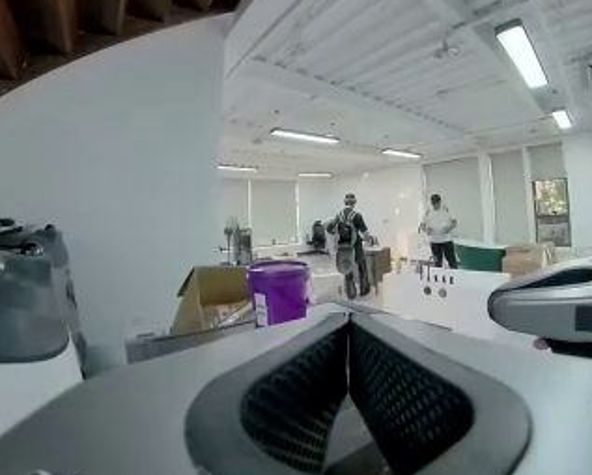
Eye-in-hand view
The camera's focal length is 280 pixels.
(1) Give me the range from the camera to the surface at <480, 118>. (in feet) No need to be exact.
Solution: It's about 12 ft away.
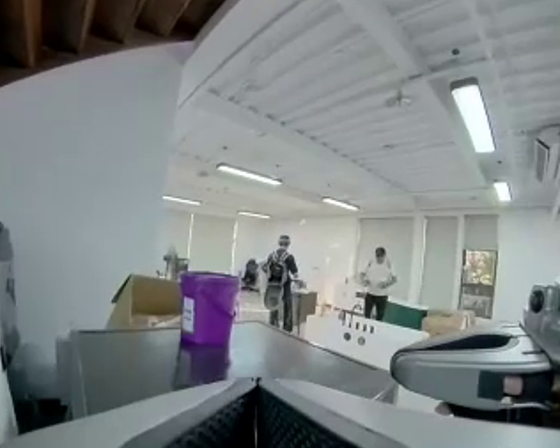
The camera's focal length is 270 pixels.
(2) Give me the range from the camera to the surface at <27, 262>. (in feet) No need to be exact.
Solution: It's about 3 ft away.
